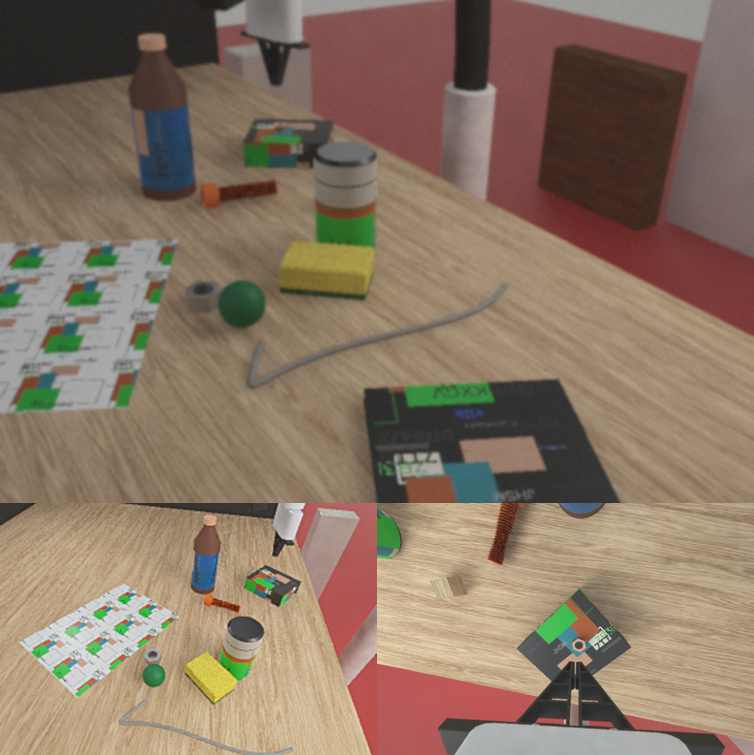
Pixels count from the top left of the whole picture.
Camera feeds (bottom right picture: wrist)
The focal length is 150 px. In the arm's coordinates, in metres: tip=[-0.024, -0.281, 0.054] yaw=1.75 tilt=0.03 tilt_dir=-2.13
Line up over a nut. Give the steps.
Nut: pixel (577, 647)
Where the gripper would land: (577, 640)
Error right in the picture ≈ 0.002 m
Error up in the picture ≈ -0.013 m
Picture right, in the arm's axes = (cos(yaw), sin(yaw)) = (cos(1.75), sin(1.75)) = (-0.178, 0.984)
Picture up, in the arm's axes = (-sin(yaw), cos(yaw)) = (-0.984, -0.178)
Move = error right × picture right + error up × picture up = 0.002 × (-0.178, 0.984) + (-0.013) × (-0.984, -0.178) = (0.012, 0.004) m
Goal = tip + move = (-0.024, -0.281) + (0.012, 0.004) = (-0.012, -0.277) m
Length of the move = √(0.012² + 0.004²) = 0.013 m
Lined up before the move (within 0.02 m)? 0.013 < 0.02, so yes
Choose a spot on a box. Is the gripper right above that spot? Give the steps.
Box: pixel (566, 628)
Where the gripper would land: (577, 640)
Error right in the picture ≈ -0.014 m
Error up in the picture ≈ 0.012 m
Picture right, in the arm's axes = (cos(yaw), sin(yaw)) = (cos(1.75), sin(1.75)) = (-0.178, 0.984)
Picture up, in the arm's axes = (-sin(yaw), cos(yaw)) = (-0.984, -0.178)
Move = error right × picture right + error up × picture up = -0.014 × (-0.178, 0.984) + 0.012 × (-0.984, -0.178) = (-0.009, -0.016) m
Goal = tip + move = (-0.024, -0.281) + (-0.009, -0.016) = (-0.033, -0.297) m
Length of the move = √((-0.009)² + (-0.016)²) = 0.018 m
Lined up (within 0.02 m)? 0.018 < 0.02, so yes
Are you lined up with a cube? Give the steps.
Cube: pixel (448, 587)
Where the gripper would land: (577, 640)
Error right in the picture ≈ -0.176 m
Error up in the picture ≈ 0.060 m
Picture right, in the arm's axes = (cos(yaw), sin(yaw)) = (cos(1.75), sin(1.75)) = (-0.178, 0.984)
Picture up, in the arm's axes = (-sin(yaw), cos(yaw)) = (-0.984, -0.178)
Move = error right × picture right + error up × picture up = -0.176 × (-0.178, 0.984) + 0.060 × (-0.984, -0.178) = (-0.028, -0.184) m
Goal = tip + move = (-0.024, -0.281) + (-0.028, -0.184) = (-0.052, -0.465) m
Length of the move = √((-0.028)² + (-0.184)²) = 0.186 m
Lined up (within 0.02 m)? 0.186 ≥ 0.02, so no
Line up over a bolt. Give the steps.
Bolt: pixel (507, 512)
Where the gripper would land: (577, 640)
Error right in the picture ≈ -0.084 m
Error up in the picture ≈ 0.146 m
Picture right, in the arm's axes = (cos(yaw), sin(yaw)) = (cos(1.75), sin(1.75)) = (-0.178, 0.984)
Picture up, in the arm's axes = (-sin(yaw), cos(yaw)) = (-0.984, -0.178)
Move = error right × picture right + error up × picture up = -0.084 × (-0.178, 0.984) + 0.146 × (-0.984, -0.178) = (-0.129, -0.109) m
Goal = tip + move = (-0.024, -0.281) + (-0.129, -0.109) = (-0.153, -0.390) m
Length of the move = √((-0.129)² + (-0.109)²) = 0.169 m
Lined up before the move (within 0.02 m)? 0.169 ≥ 0.02, so no
